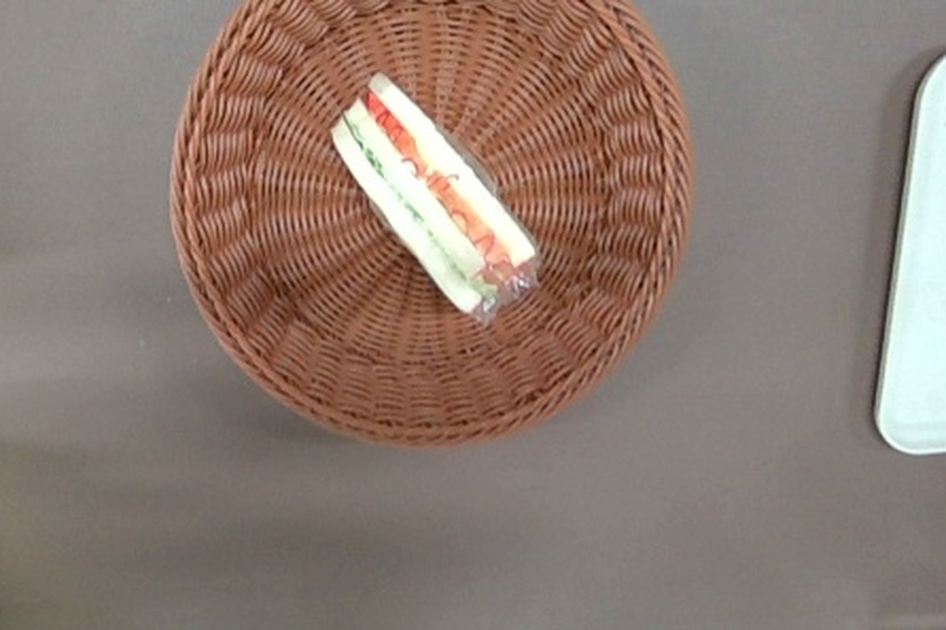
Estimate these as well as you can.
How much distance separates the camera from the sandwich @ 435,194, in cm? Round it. Depth: 42 centimeters.
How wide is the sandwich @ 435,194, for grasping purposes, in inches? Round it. About 2 inches, judging by the image.
